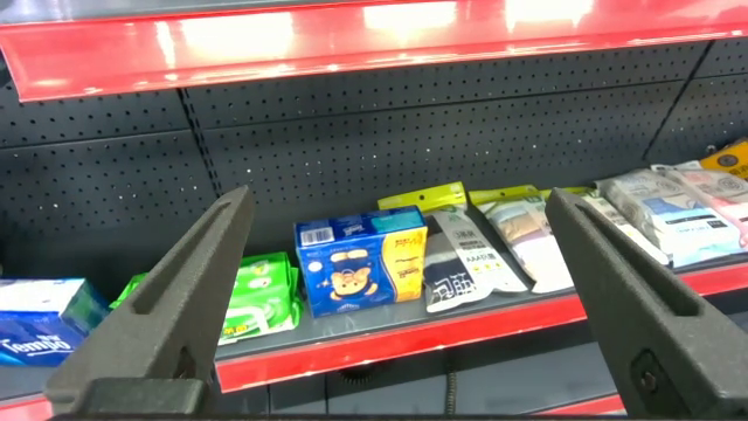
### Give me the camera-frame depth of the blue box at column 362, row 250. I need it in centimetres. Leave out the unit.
47.0

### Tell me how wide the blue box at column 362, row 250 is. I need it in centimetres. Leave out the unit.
15.4

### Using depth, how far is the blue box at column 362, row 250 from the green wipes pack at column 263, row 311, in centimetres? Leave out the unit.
14.5

